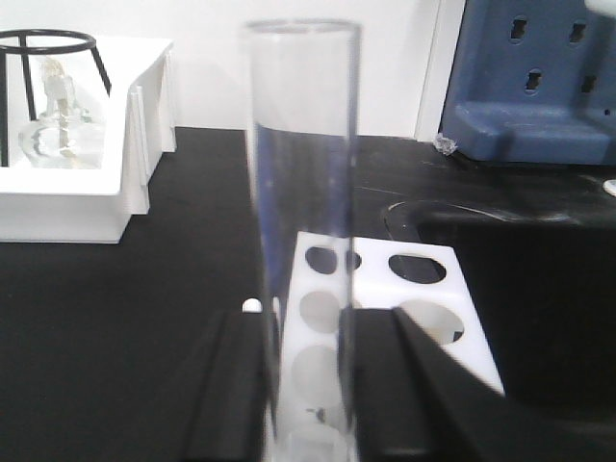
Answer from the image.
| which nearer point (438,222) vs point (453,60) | point (438,222) |
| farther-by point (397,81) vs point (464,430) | 51.9 centimetres |
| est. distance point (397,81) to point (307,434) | 53.8 centimetres |
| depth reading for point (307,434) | 10.2 centimetres |
